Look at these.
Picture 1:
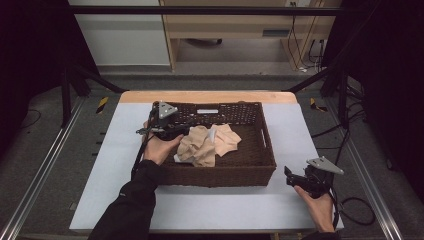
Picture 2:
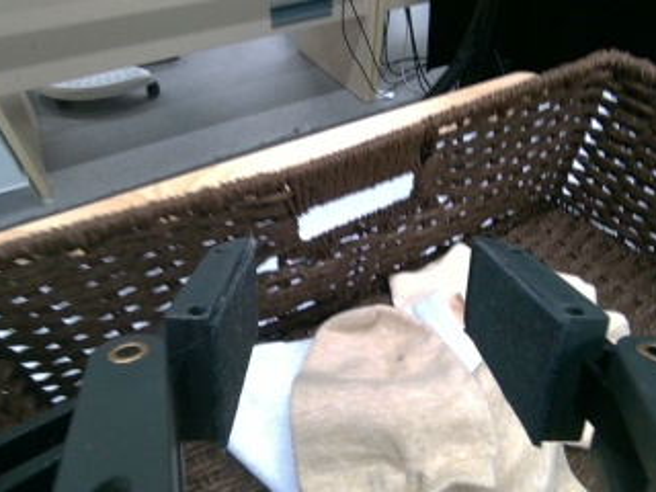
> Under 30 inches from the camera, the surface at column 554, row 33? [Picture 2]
no
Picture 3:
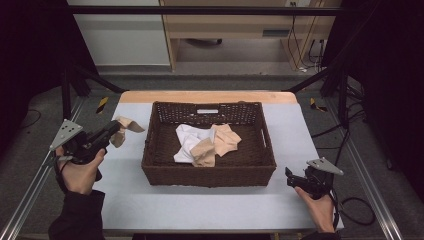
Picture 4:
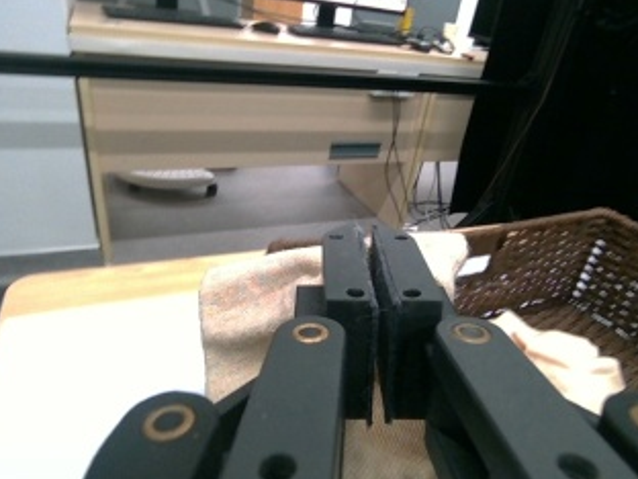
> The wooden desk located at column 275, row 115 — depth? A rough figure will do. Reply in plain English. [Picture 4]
Close to 60 inches.
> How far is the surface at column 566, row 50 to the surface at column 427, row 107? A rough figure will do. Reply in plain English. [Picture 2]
Straight line: 42 inches.
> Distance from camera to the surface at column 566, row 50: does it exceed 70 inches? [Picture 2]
no
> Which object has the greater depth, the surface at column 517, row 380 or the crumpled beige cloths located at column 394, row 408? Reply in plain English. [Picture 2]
The more distant is the crumpled beige cloths located at column 394, row 408.
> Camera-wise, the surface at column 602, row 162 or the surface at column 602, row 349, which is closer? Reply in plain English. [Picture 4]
The surface at column 602, row 349, by the look of it.
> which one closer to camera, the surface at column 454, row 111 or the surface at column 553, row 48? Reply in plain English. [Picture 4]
I'd say the surface at column 553, row 48.
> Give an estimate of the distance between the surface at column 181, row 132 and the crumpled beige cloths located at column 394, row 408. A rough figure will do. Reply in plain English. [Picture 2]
I'd say 63 inches.
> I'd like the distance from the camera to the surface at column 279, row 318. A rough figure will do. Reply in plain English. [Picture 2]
Maybe 11 inches.
